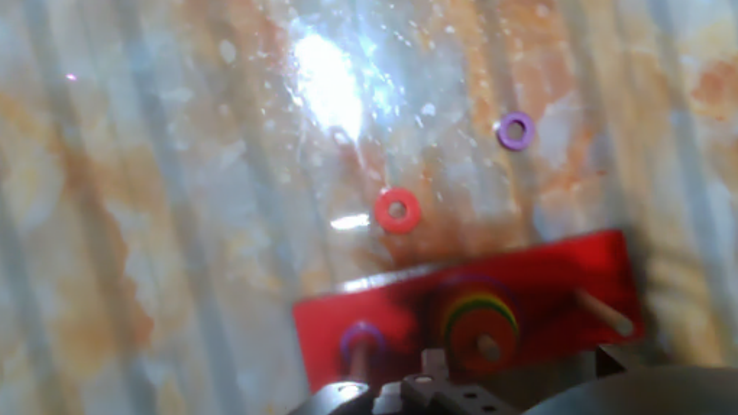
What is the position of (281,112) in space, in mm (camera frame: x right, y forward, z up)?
(-46, 348, 50)

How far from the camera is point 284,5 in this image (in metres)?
0.345

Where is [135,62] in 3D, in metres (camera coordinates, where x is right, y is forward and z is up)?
(-0.120, 0.347, 0.074)

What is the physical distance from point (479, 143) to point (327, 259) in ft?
0.336

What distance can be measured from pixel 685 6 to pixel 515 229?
0.149 meters

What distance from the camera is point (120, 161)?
1.148 feet

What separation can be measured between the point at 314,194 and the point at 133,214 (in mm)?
94

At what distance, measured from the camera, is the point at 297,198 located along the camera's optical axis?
1.148ft

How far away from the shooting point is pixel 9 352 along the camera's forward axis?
0.355 metres

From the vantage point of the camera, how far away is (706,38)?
34.3 cm

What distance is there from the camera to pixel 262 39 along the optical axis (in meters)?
0.346

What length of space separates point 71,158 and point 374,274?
0.167 metres

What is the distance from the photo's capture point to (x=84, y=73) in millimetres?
348

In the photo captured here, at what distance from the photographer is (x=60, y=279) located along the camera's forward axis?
35.4 cm

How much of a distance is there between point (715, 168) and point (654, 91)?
5.4 cm

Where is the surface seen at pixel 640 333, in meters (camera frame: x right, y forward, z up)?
(0.147, 0.347, -0.068)

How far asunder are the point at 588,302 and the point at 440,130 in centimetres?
11.7

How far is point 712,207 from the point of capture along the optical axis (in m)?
0.348
